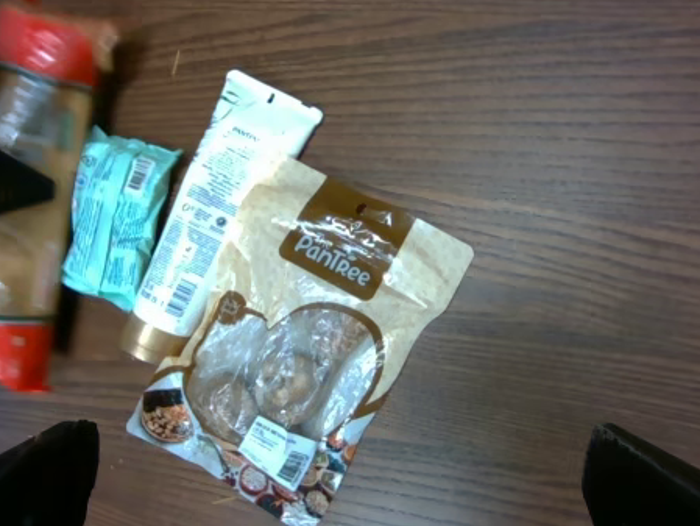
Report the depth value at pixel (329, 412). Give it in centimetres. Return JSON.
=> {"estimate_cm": 33.7}
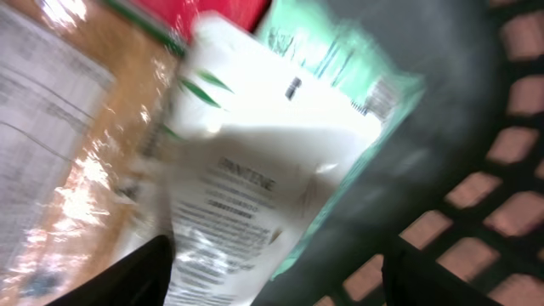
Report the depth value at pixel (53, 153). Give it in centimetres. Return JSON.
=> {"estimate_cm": 9.4}
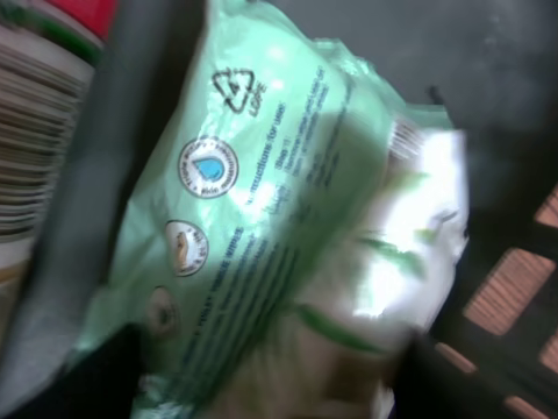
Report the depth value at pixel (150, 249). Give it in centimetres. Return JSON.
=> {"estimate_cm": 8.0}
